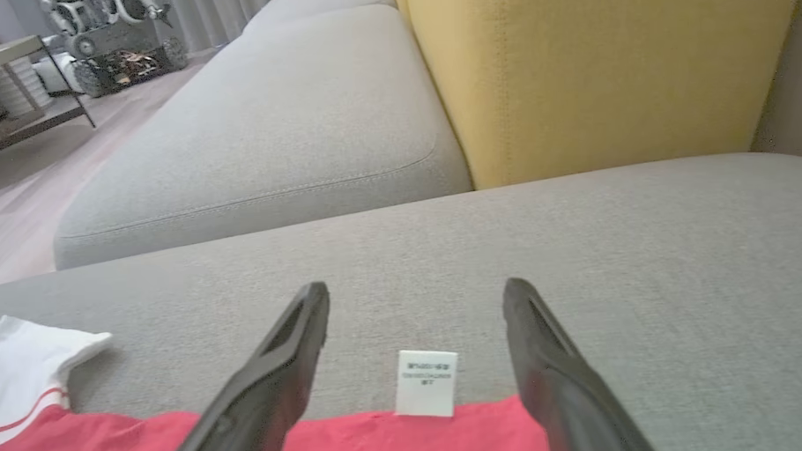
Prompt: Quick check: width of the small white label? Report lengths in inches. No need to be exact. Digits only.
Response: 1

